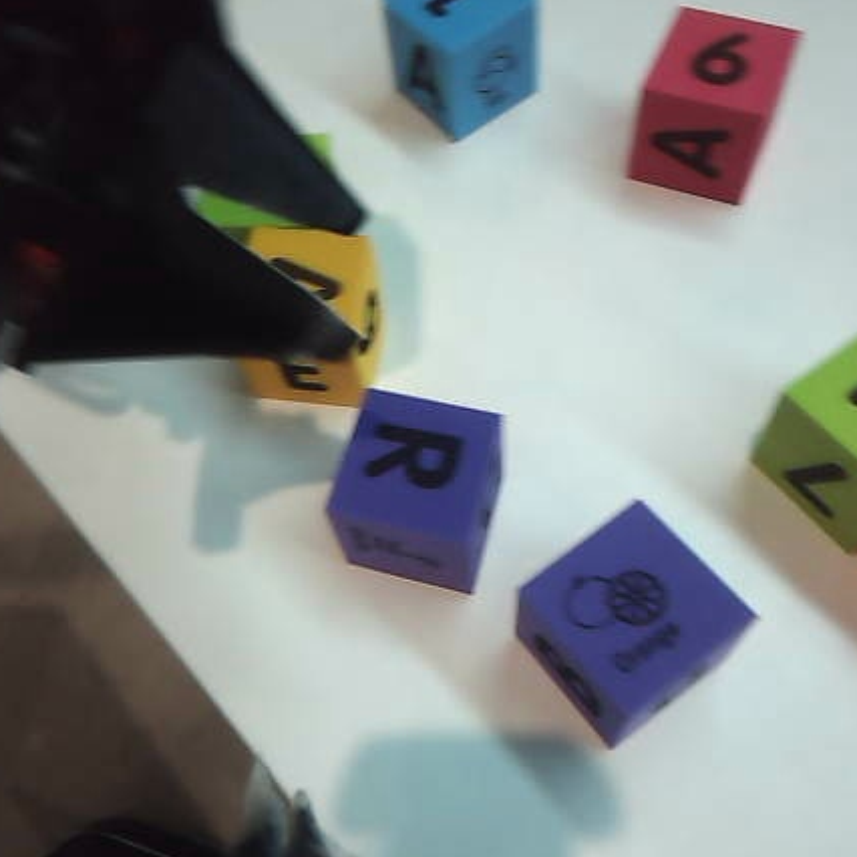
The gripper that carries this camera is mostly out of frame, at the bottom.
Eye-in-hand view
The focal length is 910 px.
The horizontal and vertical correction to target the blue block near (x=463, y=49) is four centimetres right and three centimetres up.
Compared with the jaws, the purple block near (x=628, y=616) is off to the right.
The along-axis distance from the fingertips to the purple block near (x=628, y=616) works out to sixteen centimetres.
